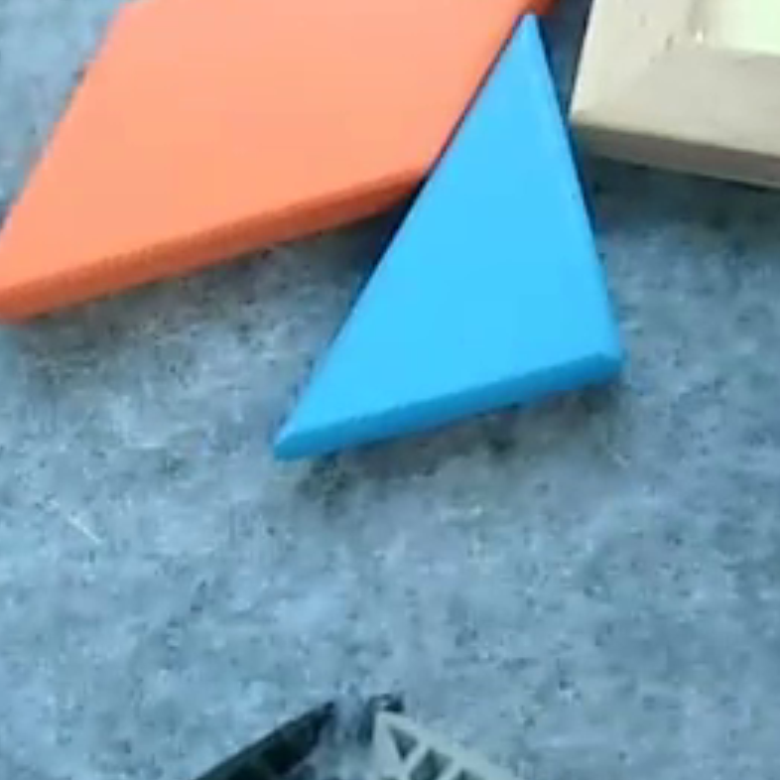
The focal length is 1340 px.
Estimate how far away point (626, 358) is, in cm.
13.2
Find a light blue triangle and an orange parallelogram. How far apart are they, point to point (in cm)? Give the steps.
Light blue triangle: at (486, 314), depth ≈ 12.6 cm
Orange parallelogram: at (260, 105), depth ≈ 13.0 cm
Offset in the image plane ≈ 3.0 cm
Depth offset = 13.0 - 12.6 = 0.4 cm
Distance = sqrt(offset in the image plane^2 + depth offset^2) = sqrt(3.0^2 + 0.4^2) = 3.0 cm
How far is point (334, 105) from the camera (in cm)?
12.9
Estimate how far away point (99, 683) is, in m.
0.139
